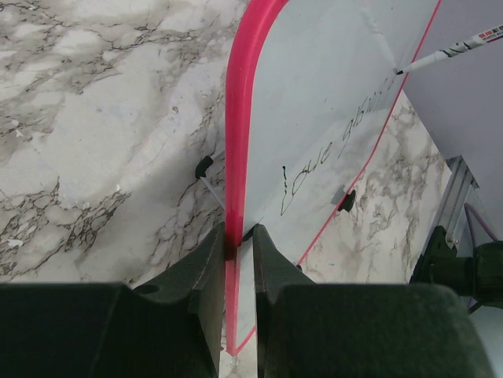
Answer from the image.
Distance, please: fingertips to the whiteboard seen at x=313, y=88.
About 7.3 cm
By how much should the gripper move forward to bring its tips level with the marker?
About 17.3 cm
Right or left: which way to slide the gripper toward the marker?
Right
